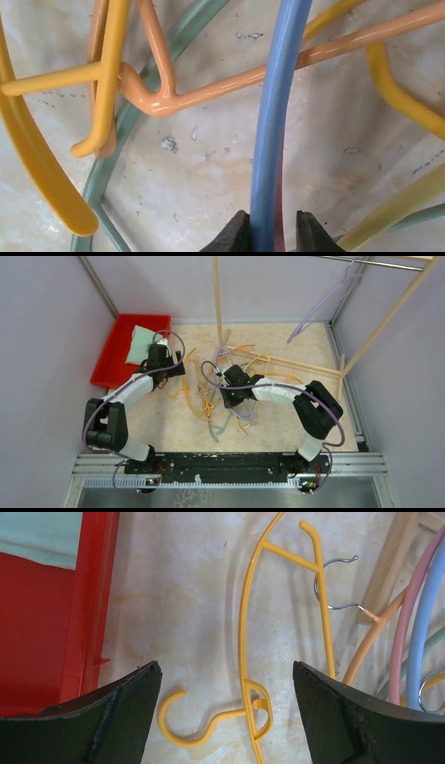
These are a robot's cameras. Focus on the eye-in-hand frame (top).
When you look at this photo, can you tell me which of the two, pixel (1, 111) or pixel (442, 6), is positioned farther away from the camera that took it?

I think pixel (1, 111).

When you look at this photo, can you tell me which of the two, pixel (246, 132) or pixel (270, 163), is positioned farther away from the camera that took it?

I think pixel (246, 132).

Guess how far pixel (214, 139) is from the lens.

That's 7.1 inches.

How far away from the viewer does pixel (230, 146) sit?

Somewhere near 7.0 inches.

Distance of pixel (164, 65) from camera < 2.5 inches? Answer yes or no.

no

